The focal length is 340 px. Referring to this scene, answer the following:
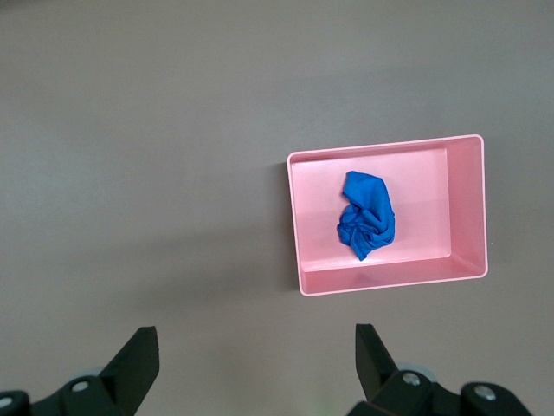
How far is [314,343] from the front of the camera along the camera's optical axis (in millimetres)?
674

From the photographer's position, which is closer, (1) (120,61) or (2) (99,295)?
(1) (120,61)

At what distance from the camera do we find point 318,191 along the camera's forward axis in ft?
2.098

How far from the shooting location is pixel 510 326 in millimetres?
671

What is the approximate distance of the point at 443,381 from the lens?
0.685 meters

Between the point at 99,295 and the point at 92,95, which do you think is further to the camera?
the point at 99,295

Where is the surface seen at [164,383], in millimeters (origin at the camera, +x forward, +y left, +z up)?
(683, 236, -358)

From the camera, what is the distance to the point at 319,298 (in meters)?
0.663

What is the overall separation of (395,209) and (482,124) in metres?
0.226

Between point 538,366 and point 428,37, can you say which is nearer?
point 428,37

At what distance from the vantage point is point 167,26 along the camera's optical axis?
1.970 ft

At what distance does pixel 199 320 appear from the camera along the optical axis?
667 mm

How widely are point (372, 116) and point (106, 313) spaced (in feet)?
2.118

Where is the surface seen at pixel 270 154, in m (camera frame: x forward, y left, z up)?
(0.629, 0.016, 0.102)

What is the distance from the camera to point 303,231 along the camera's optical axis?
64.9 cm

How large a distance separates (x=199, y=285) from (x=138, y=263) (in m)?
0.126

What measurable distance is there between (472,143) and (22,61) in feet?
2.657

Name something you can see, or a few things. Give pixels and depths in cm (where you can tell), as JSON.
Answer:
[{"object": "cloth", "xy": [366, 216], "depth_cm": 60.3}, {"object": "bin", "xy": [380, 152]}]
